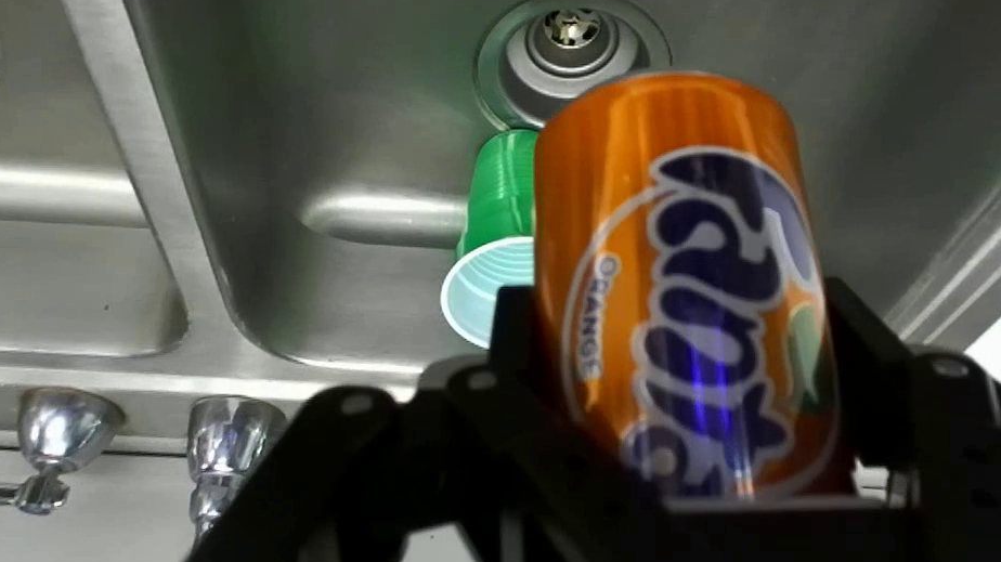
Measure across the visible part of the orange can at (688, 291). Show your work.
Actual size: about 5.1 cm
Edge pixels: (538, 315), (820, 271)
Apparent size = sqrt((820 - 538)^2 + (315 - 271)^2) = 285 px
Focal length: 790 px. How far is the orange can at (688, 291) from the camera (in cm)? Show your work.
Depth = focal length * actual size / apparent size = 790 * 5.1 / 285 = 14.1 cm
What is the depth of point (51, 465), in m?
0.471
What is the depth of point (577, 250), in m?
0.143
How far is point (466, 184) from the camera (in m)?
0.517
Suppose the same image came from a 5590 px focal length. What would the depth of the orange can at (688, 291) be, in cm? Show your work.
Depth = focal length * actual size / apparent size = 5590 * 5.1 / 285 = 100.0 cm
